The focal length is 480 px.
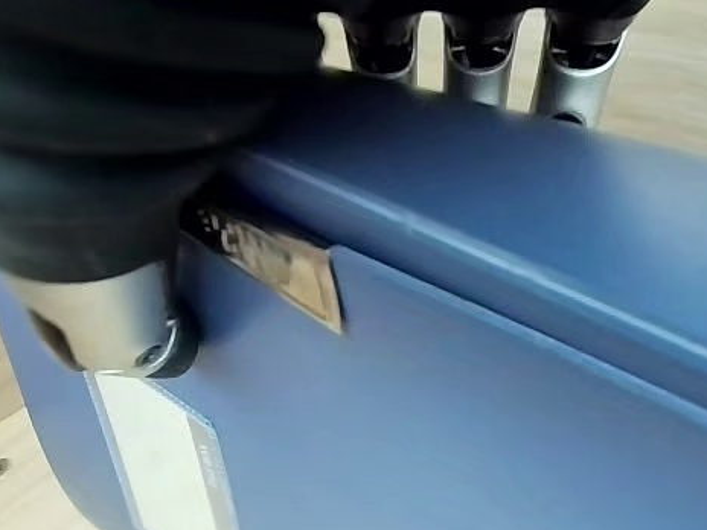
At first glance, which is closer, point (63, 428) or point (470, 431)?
point (470, 431)

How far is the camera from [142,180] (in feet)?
0.220

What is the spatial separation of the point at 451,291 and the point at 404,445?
0.033 m

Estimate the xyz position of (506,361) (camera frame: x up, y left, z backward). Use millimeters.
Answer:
(-13, -20, -63)

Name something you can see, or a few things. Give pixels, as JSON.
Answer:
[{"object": "small metal label holder", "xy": [281, 265]}, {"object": "white label", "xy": [171, 474]}, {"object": "blue folder", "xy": [541, 383]}]

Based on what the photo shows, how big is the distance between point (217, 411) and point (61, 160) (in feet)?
0.220

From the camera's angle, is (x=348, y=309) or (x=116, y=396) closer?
(x=348, y=309)

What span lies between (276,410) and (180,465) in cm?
4.4

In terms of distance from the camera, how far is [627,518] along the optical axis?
2.57 inches

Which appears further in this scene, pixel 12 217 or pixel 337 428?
pixel 337 428

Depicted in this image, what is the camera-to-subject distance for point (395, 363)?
0.076m

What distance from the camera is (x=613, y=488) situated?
0.210 ft

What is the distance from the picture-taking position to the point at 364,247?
7.1 cm

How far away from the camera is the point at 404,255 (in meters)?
0.068

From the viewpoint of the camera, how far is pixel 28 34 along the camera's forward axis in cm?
5.1

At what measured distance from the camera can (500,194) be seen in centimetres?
6.7

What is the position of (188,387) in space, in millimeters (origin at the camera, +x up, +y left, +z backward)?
(-28, 38, -109)
